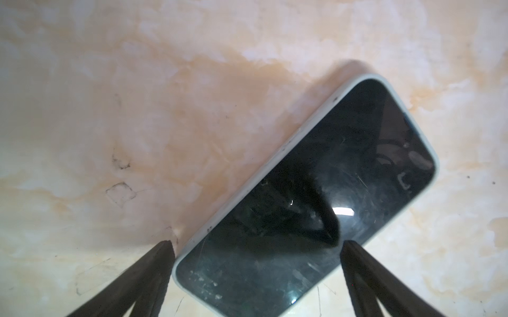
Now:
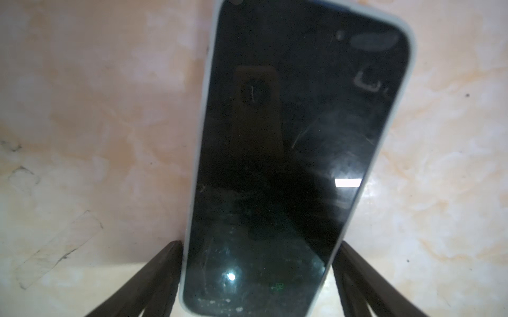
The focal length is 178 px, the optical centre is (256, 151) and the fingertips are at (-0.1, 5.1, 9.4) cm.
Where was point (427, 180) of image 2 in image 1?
[435, 232]
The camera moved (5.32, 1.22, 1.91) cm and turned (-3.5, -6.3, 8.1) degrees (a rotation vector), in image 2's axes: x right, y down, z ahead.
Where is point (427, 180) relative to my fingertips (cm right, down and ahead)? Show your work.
Same point in image 1: (435, 232)
Lens distortion: small
Without the rotation = (435, 232) rotated by (3.5, 6.3, -8.1) degrees = (485, 199)
Shift in x = 485 - 427 = 58 px
Pixels from centre = 485 - 256 = 229 px
Depth = (focal length * move right - pixels from centre * move ahead) / shift = (178 * 5.32 - 229 * 1.91) / 58 = (946.96 - 437.39) / 58 = 509.57 / 58 = 8.8 cm
Right of the camera = (x - centre x) * depth / focal length = (427 - 256) * 8.8 / 178 = 8.5 cm
Down from the camera = (y - centre y) * depth / focal length = (180 - 151) * 8.8 / 178 = 1.4 cm
From the fingertips = (right, down, depth) - fingertips = (8.5, 1.4, 8.8) - (-0.1, 5.1, 9.4) = (8.6, -3.7, -0.6) cm
Between the fingers? no
